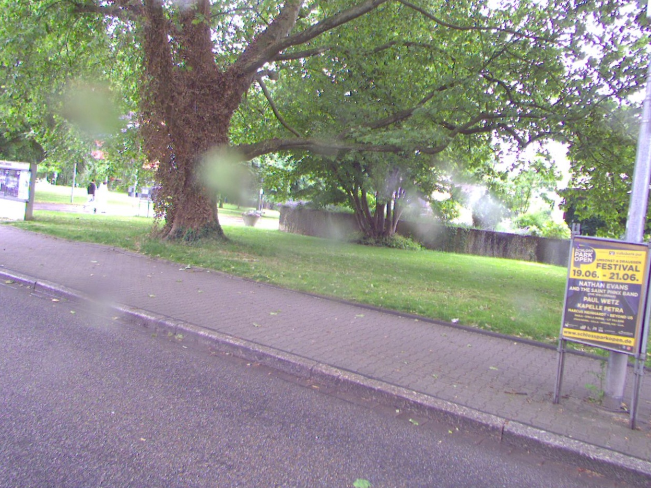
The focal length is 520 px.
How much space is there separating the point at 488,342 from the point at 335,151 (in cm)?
938

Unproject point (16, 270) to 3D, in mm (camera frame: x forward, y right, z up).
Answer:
(9067, -5217, -420)

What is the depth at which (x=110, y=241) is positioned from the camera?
505 inches

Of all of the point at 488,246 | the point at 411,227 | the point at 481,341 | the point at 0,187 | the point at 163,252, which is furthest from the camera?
the point at 411,227

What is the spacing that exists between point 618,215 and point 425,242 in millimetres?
10849

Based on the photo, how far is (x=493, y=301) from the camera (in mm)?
9481

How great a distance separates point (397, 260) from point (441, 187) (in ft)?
26.5

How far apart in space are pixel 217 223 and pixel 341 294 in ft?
20.2

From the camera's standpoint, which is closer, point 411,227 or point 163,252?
point 163,252

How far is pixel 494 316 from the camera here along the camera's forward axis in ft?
25.8

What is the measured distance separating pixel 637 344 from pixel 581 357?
233 centimetres

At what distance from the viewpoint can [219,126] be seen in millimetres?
13504

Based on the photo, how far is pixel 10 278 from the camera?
8701mm

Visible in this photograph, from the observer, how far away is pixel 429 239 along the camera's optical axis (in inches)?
1052

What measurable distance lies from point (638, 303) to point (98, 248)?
37.1ft

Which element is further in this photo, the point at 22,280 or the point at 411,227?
the point at 411,227

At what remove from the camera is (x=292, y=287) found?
30.5 ft

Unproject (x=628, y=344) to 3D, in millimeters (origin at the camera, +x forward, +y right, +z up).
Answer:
(4270, 2588, -827)

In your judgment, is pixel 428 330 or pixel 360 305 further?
pixel 360 305

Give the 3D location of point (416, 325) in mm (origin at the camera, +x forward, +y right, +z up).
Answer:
(7503, 1346, -1143)

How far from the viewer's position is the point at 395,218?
26107 mm

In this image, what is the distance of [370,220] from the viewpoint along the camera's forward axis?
87.4 feet

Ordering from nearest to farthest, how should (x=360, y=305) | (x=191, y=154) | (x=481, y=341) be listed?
(x=481, y=341)
(x=360, y=305)
(x=191, y=154)
